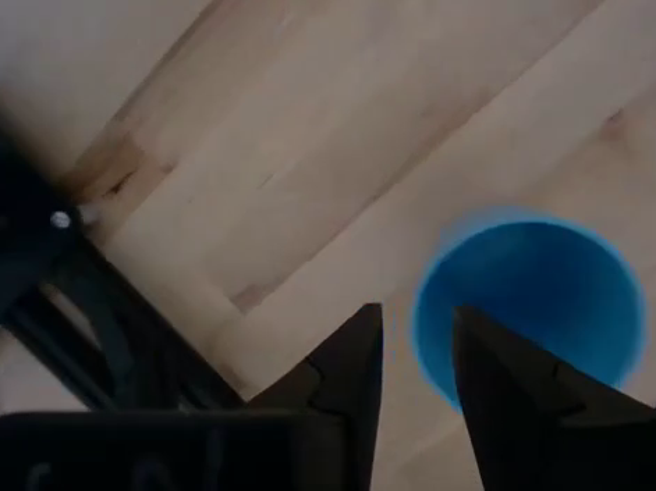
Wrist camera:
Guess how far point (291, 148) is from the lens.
10.4 inches
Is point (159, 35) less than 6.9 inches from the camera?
no
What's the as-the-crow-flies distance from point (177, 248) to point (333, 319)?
4.3 inches
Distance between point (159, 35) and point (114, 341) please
7.2 inches
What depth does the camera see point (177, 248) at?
11.7 inches
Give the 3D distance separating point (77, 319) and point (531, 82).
12.4 inches
